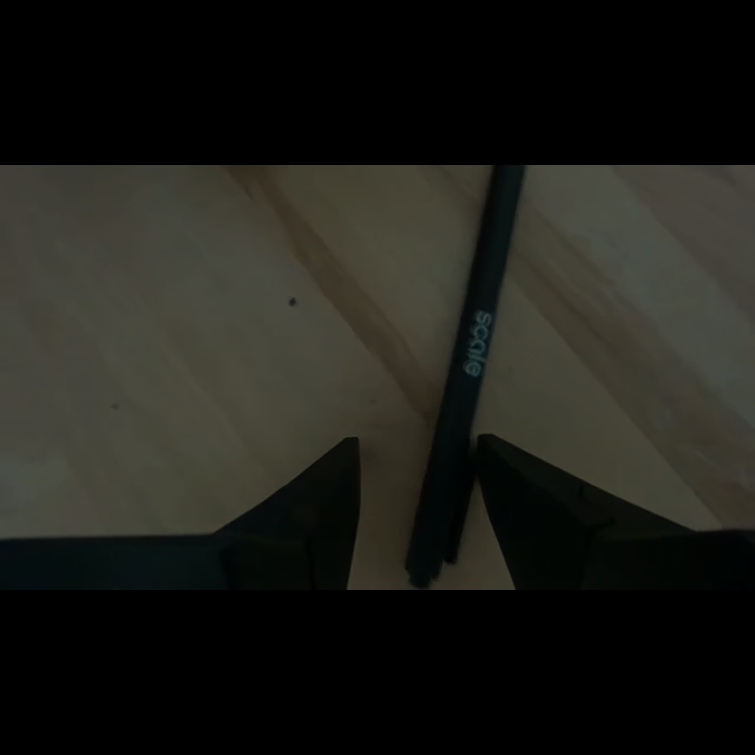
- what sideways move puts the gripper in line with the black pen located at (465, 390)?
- Right 1.4 cm.
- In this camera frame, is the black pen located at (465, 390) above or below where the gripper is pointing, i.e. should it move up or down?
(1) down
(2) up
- 2
